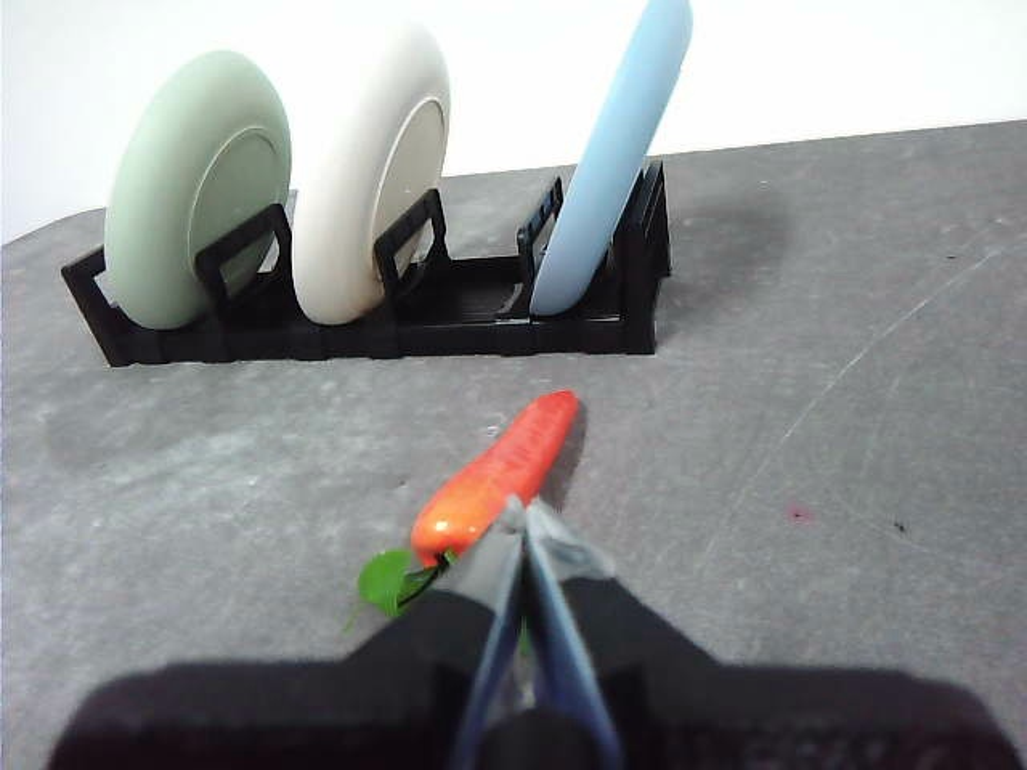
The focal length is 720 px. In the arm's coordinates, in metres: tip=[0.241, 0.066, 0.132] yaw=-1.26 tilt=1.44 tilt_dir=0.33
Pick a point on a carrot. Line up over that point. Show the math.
Carrot: at (499, 475)
Going straight down, the gripper lands: below the picture
Gap right in the picture: about -0.021 m
Gap up in the picture: about 0.142 m
Picture right, in the arm's axes = (cos(yaw), sin(yaw)) = (cos(-1.26), sin(-1.26)) = (0.306, -0.952)
Picture up, in the arm's axes = (-sin(yaw), cos(yaw)) = (0.952, 0.306)
Move = gap right * picture right + gap up * picture up = -0.021 * (0.306, -0.952) + 0.142 * (0.952, 0.306) = (0.129, 0.063) m
Goal = tip + move = (0.241, 0.066) + (0.129, 0.063) = (0.370, 0.129) m
Length of the move = sqrt(0.129^2 + 0.063^2) = 0.144 m
Lined up before moving (within 0.02 m)? 0.144 >= 0.02, so no
